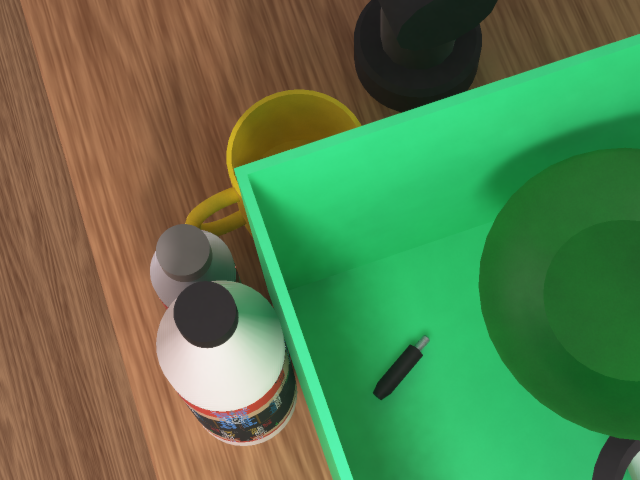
Operator: How far from the camera would you say the surface at (485, 226) is in cm? No need to be exact.
Robot: I'd say 81 cm.
Operator: How far does the camera sit from the surface at (581, 316) in cm? No need to be exact.
Robot: Its depth is about 65 cm.
Operator: What distance separates the bottle @ (228, 361) from the plug @ (400, 369) in cm? No need to be exact.
Robot: That's roughly 18 cm.
Operator: What's the depth of the plug @ (400, 369) in this frame in cm? No need to be exact.
Robot: It's roughly 77 cm from the lens.
Operator: What is the distance between the surface at (497, 206) and the surface at (360, 40), measured point to point in cm? No need to be exact.
Robot: roughly 14 cm
Operator: From the camera's point of view, which is nearer: the surface at (497, 206) or the surface at (578, 197)?
Robot: The surface at (578, 197) is the nearer one.
Operator: Please report the distance between the lens and the bottle @ (228, 361). (in cm) No need to be exact.
Robot: Around 62 cm.
